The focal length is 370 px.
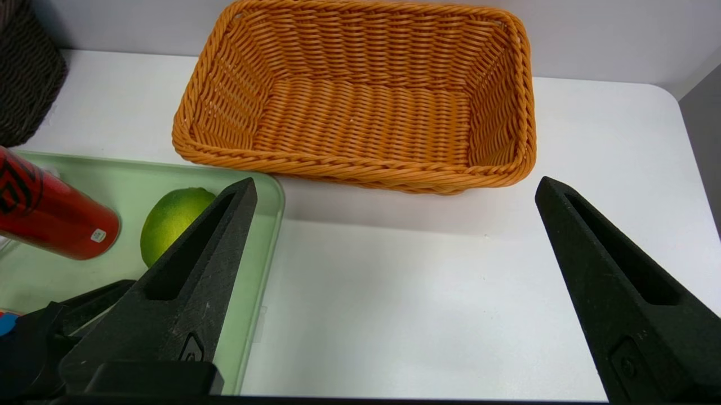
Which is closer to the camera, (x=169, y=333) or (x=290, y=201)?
(x=169, y=333)

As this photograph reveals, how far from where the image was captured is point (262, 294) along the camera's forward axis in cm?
32.6

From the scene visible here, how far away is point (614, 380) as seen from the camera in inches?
3.03

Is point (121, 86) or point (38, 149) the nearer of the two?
point (38, 149)

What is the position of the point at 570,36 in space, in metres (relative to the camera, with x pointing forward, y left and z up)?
(0.372, -0.212, 0.173)

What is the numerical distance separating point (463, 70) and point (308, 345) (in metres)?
0.31

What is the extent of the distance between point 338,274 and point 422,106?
0.20m

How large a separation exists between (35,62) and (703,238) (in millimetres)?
712

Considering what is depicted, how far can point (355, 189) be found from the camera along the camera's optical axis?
1.218 feet

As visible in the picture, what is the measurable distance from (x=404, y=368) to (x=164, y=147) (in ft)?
1.11

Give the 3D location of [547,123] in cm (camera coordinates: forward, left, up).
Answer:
(39.7, -20.1, 8.9)

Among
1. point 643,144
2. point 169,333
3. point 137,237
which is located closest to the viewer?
point 169,333

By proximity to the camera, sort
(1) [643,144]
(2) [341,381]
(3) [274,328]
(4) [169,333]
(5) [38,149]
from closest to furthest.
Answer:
(4) [169,333] → (2) [341,381] → (3) [274,328] → (1) [643,144] → (5) [38,149]

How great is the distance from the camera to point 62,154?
404 mm

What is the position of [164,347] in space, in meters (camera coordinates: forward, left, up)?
(0.063, 0.034, -0.025)

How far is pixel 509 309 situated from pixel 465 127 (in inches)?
7.25

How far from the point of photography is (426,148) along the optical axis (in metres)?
0.37

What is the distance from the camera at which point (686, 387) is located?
60 mm

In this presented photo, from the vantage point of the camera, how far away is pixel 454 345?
301 millimetres

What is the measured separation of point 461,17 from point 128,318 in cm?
37.0

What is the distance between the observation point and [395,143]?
1.247 feet

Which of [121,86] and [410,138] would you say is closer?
[410,138]

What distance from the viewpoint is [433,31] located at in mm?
361
